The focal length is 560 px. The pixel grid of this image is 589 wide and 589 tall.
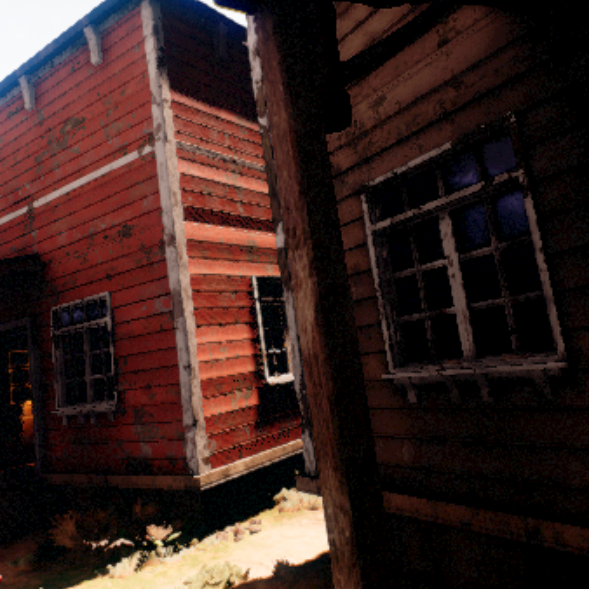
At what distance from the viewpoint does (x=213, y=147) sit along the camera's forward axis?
7.55 metres

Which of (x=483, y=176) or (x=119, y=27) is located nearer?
(x=483, y=176)

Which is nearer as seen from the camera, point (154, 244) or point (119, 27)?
point (154, 244)

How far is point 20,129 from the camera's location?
887 centimetres

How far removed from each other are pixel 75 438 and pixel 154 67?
5.11m

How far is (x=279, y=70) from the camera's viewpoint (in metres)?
2.00

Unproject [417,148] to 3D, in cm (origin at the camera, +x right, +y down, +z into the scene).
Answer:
(87, -105, 391)

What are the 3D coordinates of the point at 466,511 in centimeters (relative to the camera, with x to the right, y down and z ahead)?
(109, 137, 366)

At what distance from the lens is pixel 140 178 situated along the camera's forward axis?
279 inches

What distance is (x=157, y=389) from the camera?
22.5 ft

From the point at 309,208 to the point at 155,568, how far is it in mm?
4941

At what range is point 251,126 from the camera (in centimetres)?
833

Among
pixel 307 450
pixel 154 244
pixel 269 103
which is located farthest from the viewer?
pixel 154 244

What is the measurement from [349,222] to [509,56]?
5.77 ft

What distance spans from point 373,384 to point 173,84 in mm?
4875

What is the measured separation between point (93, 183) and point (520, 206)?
6050 mm

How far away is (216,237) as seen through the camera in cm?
729

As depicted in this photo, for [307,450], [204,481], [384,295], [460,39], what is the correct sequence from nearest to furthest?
[460,39]
[384,295]
[307,450]
[204,481]

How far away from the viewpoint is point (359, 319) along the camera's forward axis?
14.9 feet

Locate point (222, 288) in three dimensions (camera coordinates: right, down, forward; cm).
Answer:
(-94, -10, 721)

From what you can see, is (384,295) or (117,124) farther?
(117,124)

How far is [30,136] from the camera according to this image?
8.68 meters

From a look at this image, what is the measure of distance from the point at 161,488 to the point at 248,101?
18.3ft
